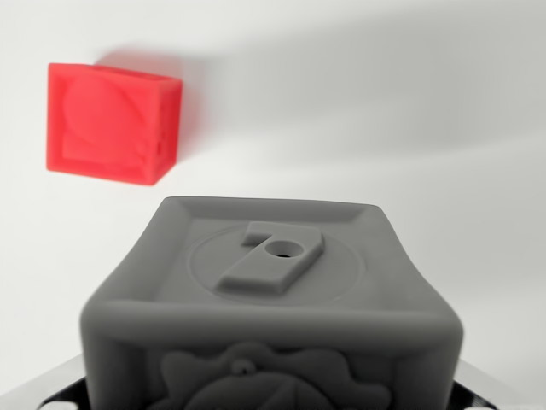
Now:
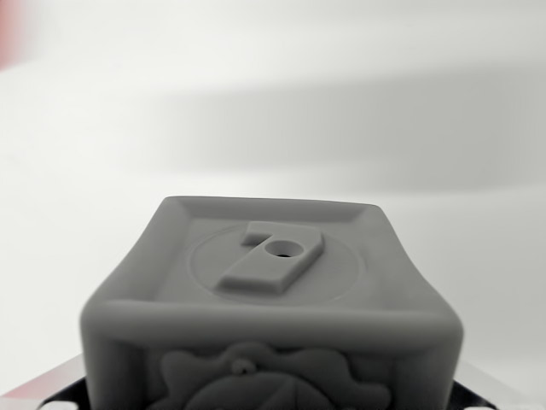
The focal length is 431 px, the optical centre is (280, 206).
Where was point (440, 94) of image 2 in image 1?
out of view
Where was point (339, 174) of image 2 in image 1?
[477, 213]
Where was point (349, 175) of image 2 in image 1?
[485, 213]
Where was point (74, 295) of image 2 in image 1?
hidden
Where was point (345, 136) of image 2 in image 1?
[481, 180]
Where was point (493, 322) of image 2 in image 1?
out of view
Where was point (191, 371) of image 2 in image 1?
on the gripper
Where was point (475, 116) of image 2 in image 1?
out of view
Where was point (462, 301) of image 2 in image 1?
out of view
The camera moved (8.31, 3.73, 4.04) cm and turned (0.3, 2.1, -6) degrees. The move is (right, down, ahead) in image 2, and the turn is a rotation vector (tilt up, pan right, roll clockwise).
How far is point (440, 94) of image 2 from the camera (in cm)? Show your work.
In image 1: out of view, so can't triangulate
Depth ≈ 23.5 cm
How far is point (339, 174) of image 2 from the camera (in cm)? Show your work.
In image 1: (477, 213)
Lens distortion: small
With the camera's turn undone = (477, 213) rotated by (-0.3, -2.1, 6) degrees = (456, 235)
Parallax in x = 456 − 339 = 117 px
Pixels from centre = 456 − 280 = 176 px
Depth = (focal length × move right − pixels from centre × move ahead) ÷ parallax = (431 × 8.31 − 176 × 4.04) ÷ 117 = (3581.61 − 711.04) ÷ 117 = 2870.57 ÷ 117 = 24.5 cm
